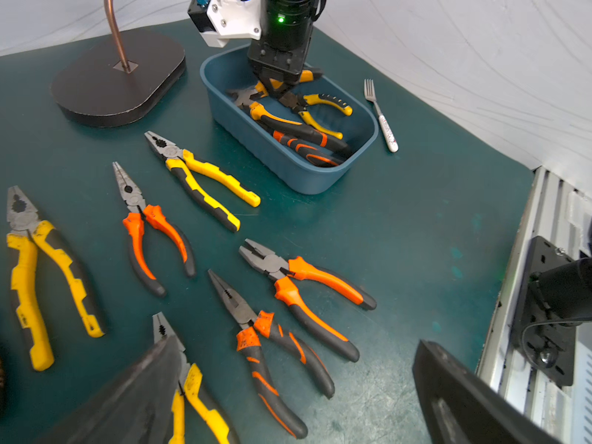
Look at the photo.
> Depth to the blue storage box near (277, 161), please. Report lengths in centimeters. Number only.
31.8
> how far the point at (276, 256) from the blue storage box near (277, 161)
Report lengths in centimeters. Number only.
11.7
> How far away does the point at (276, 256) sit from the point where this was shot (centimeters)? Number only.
27.7
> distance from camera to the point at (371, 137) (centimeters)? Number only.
33.5
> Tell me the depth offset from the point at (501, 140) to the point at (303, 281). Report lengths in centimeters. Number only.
-24.1
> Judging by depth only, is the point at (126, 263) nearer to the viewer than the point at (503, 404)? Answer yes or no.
no
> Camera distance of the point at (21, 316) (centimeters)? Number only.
20.6
